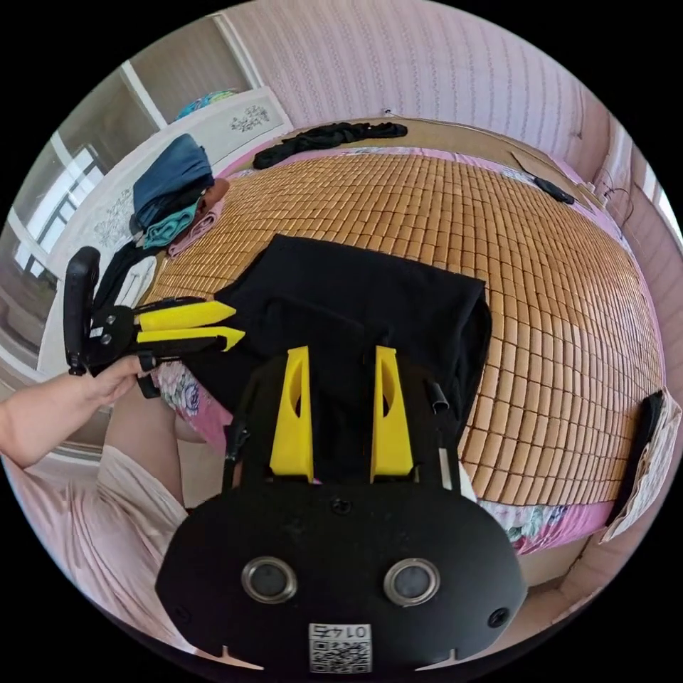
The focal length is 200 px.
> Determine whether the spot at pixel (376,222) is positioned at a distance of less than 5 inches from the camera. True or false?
False.
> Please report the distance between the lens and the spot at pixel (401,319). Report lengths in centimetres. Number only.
19.7
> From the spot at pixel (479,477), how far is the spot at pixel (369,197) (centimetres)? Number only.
47.2
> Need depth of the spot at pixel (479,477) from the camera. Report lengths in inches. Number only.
5.6
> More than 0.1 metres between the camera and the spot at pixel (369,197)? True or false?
True.
